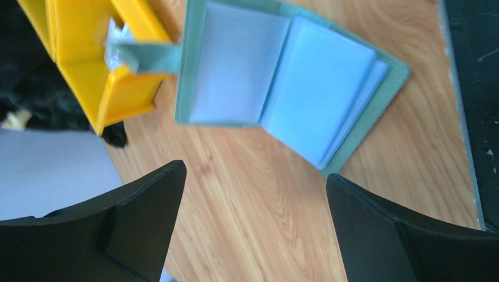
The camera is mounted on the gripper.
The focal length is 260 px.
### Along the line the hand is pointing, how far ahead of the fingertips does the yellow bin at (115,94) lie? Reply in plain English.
Around 12.7 cm to go.

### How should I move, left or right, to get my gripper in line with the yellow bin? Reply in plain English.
From what I can see, left.

